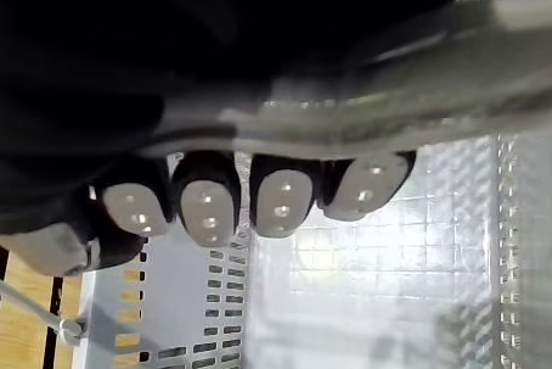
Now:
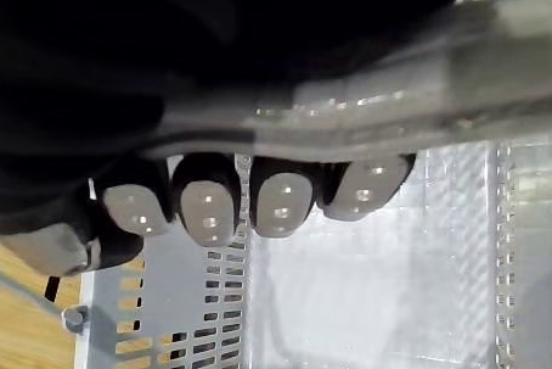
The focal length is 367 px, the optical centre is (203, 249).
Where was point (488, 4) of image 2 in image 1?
on the gripper
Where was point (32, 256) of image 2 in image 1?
on the gripper
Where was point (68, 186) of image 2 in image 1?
on the gripper
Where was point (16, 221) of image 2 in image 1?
on the gripper
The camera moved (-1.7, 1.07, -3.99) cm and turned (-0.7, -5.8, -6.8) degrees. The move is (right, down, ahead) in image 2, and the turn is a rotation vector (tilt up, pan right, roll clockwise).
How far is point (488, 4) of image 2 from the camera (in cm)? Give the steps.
Match in image 1: it moves with the camera, so can't triangulate
Depth by eye ≈ 4.5 cm
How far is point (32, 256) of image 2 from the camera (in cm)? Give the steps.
Match in image 1: it moves with the camera, so can't triangulate
Depth by eye ≈ 9.0 cm
